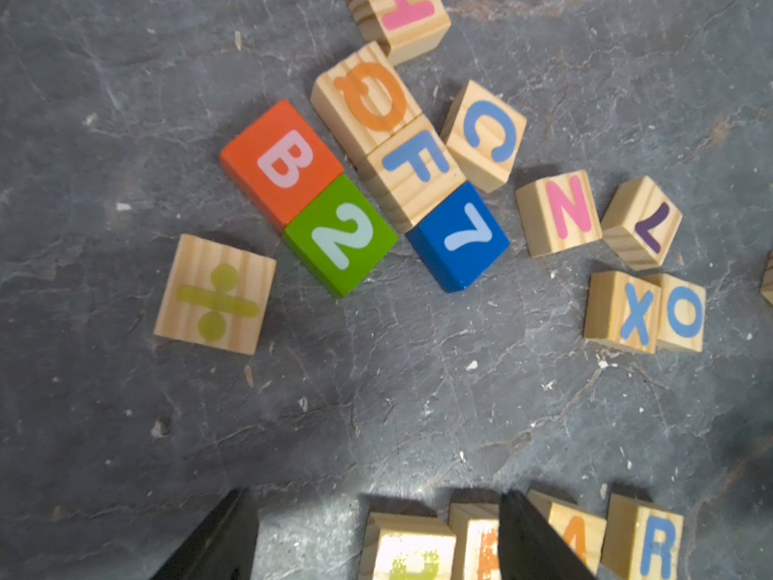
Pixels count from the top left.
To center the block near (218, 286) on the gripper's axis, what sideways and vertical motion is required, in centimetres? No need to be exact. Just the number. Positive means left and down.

(5, -4)

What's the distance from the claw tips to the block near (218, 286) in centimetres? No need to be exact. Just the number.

8

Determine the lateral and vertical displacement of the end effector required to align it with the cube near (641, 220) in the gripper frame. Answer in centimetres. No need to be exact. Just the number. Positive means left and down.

(-13, -4)

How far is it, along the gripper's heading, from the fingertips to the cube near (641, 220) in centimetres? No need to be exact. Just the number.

11

